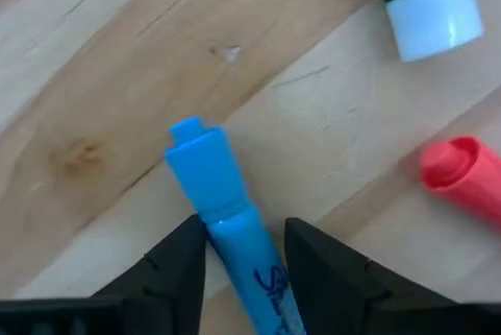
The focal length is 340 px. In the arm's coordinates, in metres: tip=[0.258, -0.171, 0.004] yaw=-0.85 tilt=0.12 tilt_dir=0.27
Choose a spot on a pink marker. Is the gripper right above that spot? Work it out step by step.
Pink marker: pixel (491, 190)
Spot straight below the gripper: (248, 231)
Gap right in the image: about 0.067 m
Gap up in the image: about 0.017 m
Image right, in the arm's axes = (cos(yaw), sin(yaw)) = (cos(-0.85), sin(-0.85)) = (0.660, -0.751)
Image up, in the arm's axes = (-sin(yaw), cos(yaw)) = (0.751, 0.660)
Move = gap right * image right + gap up * image up = 0.067 * (0.660, -0.751) + 0.017 * (0.751, 0.660) = (0.057, -0.039) m
New position = tip + move = (0.258, -0.171) + (0.057, -0.039) = (0.315, -0.210) m
Distance to move = sqrt(0.057^2 + (-0.039)^2) = 0.069 m
Lined up (within 0.02 m)? 0.069 >= 0.02, so no
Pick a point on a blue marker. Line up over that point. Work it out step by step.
Blue marker: pixel (220, 190)
Spot straight below the gripper: (248, 231)
Gap right in the image: about -0.010 m
Gap up in the image: about 0.016 m
Image right, in the arm's axes = (cos(yaw), sin(yaw)) = (cos(-0.85), sin(-0.85)) = (0.660, -0.751)
Image up, in the arm's axes = (-sin(yaw), cos(yaw)) = (0.751, 0.660)
Move = gap right * image right + gap up * image up = -0.010 * (0.660, -0.751) + 0.016 * (0.751, 0.660) = (0.005, 0.018) m
New position = tip + move = (0.258, -0.171) + (0.005, 0.018) = (0.263, -0.153) m
Distance to move = sqrt(0.005^2 + 0.018^2) = 0.019 m
Already lined up (within 0.02 m)? 0.019 < 0.02, so yes
